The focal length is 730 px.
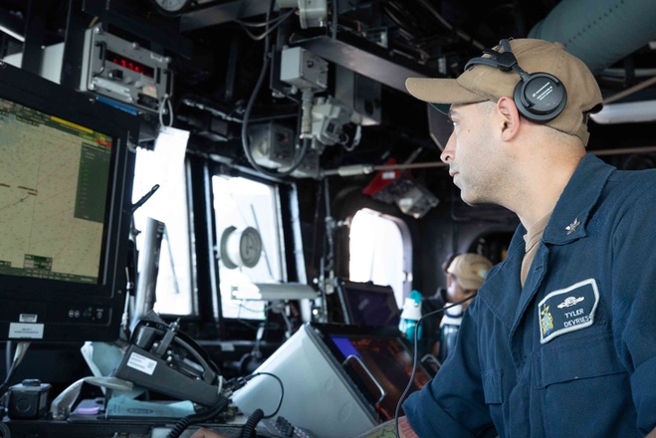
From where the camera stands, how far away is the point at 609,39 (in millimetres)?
2462

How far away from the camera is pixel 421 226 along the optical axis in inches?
247

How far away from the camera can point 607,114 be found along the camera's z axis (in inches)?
142

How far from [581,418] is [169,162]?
1415 millimetres

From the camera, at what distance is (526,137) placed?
4.48ft

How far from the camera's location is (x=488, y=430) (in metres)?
1.53

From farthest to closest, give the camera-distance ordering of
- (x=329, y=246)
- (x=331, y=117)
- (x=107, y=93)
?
(x=329, y=246)
(x=331, y=117)
(x=107, y=93)

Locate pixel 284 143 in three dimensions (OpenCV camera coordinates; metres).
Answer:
(-0.26, -0.44, 4.26)

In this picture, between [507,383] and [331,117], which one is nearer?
[507,383]

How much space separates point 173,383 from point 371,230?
4679 mm

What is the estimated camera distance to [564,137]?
1356 mm

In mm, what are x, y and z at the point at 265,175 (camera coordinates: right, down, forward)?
(-391, -271, 4555)

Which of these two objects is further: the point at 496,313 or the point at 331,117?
the point at 331,117

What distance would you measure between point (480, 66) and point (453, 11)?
2.48 m

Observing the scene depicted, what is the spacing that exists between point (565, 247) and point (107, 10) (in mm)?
1753

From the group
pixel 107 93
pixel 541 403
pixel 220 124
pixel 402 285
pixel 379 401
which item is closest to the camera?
pixel 541 403

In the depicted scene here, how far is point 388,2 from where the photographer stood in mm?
3272

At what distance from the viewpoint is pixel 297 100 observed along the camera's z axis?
136 inches

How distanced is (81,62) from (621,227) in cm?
184

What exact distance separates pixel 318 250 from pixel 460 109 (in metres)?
3.71

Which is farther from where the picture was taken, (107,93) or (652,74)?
(652,74)

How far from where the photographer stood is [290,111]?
4.11 m

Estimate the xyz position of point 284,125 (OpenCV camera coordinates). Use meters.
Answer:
(-0.26, -0.56, 4.37)
